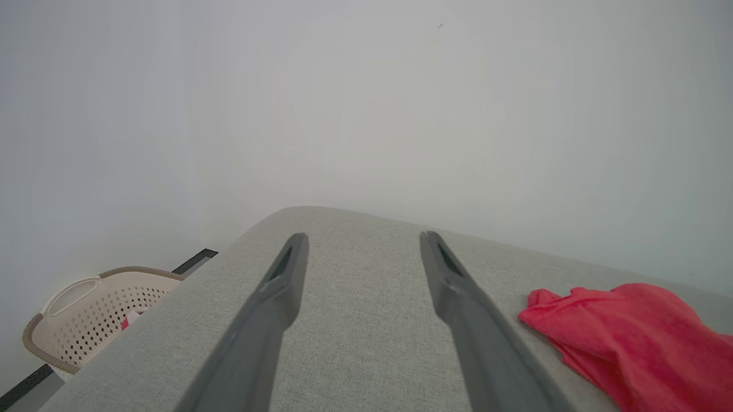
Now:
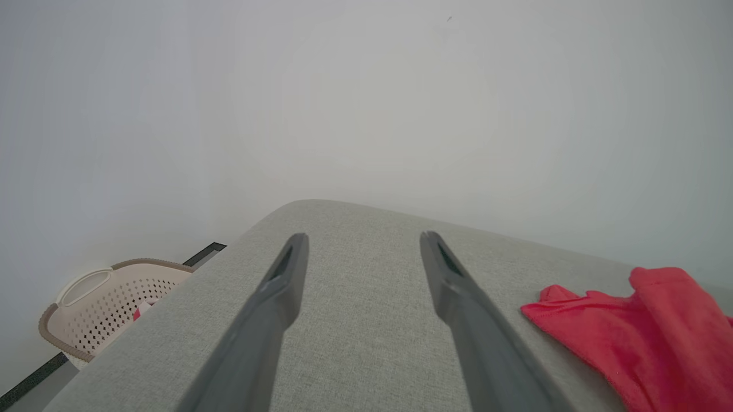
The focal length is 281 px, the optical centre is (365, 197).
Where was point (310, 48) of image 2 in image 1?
[301, 54]
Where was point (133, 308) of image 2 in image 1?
[121, 317]
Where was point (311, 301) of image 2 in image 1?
[300, 313]
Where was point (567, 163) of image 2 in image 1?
[559, 169]
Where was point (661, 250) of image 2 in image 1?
[653, 255]
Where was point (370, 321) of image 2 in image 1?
[360, 333]
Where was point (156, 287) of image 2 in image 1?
[145, 295]
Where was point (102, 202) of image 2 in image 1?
[90, 210]
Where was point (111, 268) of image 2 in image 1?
[99, 276]
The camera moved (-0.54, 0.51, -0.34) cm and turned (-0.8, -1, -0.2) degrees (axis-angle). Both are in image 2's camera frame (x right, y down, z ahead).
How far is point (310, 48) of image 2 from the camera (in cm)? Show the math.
In image 1: (301, 54)
Lens distortion: small
Corrected for the turn = (301, 54) rotated by (0.8, 1, 0.2) degrees = (306, 49)
Parallax in x = 306 - 310 = -4 px, too small to triangulate
Estimated depth: about 57.3 cm
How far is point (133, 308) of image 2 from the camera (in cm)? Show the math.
In image 1: (121, 317)
Lens distortion: too large to triangulate
Estimated depth: about 63.6 cm
